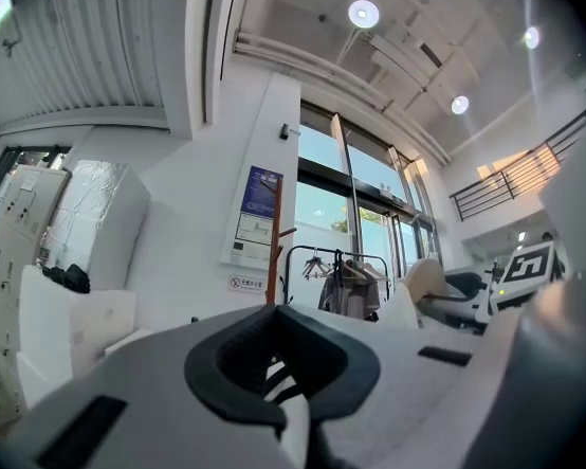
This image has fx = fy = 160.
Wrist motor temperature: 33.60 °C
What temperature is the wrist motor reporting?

The wrist motor is reporting 33.60 °C.

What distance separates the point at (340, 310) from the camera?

1.26 m

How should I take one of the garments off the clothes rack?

Lift its hanger straight up until the hook clears the rail, keeping hold of the garment so it doesn't slip off.

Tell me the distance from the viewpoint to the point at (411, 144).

3.81 m

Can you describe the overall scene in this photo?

This is a wide, distorted view of a bright indoor space with white walls, a high ceiling and tall windows. A clothes rack with hangers and a few garments stands near the windows, and there are pale lockers on the left and a railing up high on the right. Large grey and black surfaces fill the foreground.

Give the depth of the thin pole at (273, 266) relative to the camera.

0.61 m

